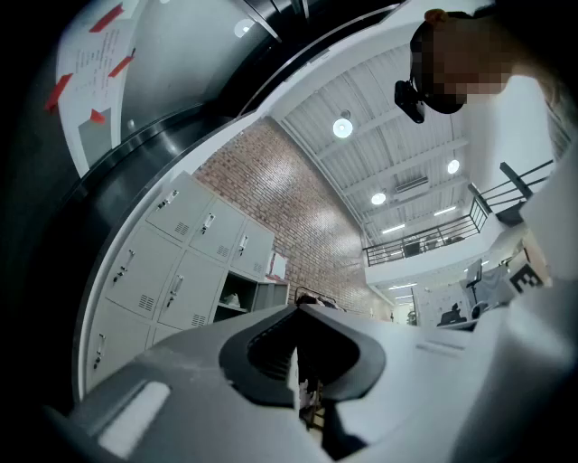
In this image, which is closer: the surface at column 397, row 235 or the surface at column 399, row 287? The surface at column 399, row 287.
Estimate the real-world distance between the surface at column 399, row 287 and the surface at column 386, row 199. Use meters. 3.23 m.
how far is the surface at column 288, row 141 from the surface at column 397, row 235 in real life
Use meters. 5.92 m.
